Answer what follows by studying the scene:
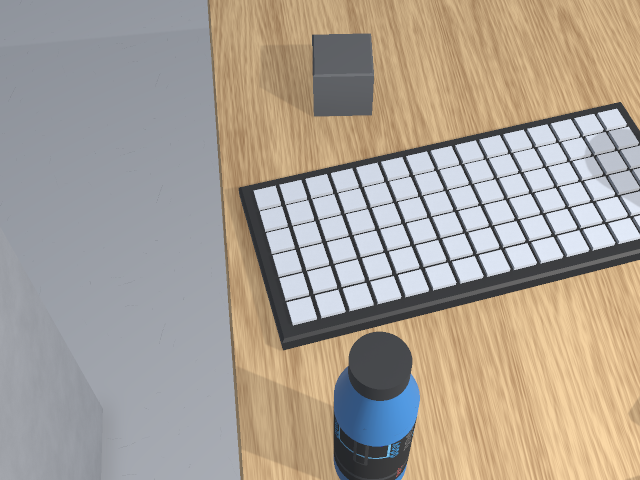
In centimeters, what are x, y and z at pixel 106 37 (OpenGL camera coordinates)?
(-51.6, 49.0, -204.9)

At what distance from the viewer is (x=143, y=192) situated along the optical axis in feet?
5.844

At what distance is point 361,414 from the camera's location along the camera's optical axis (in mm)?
411

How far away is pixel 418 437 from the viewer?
0.514m

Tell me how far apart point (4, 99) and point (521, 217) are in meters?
1.631

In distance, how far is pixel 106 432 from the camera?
148.4cm

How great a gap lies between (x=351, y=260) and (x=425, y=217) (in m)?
0.063

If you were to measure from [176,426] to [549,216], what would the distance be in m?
1.050

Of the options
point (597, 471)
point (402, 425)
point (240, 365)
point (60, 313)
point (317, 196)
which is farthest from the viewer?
point (60, 313)

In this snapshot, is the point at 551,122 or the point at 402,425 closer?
the point at 402,425

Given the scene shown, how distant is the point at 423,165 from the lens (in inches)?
24.08

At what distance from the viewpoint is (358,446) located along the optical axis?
0.435 metres

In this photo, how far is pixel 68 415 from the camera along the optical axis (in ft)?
4.167

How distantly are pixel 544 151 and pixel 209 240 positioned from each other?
45.71 inches

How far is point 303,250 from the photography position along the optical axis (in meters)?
0.572

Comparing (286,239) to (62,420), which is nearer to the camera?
(286,239)

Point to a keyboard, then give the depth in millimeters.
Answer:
[446,223], 583 millimeters

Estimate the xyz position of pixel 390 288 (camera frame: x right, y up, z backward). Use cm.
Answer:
(4.6, -3.2, -55.4)
